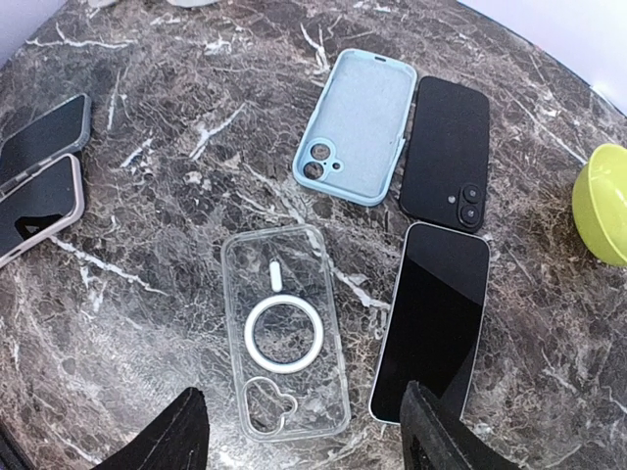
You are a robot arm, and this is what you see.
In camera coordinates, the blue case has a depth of 264 millimeters.
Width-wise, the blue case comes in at 78 millimeters.
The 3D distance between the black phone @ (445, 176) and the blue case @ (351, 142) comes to 81 millimeters.
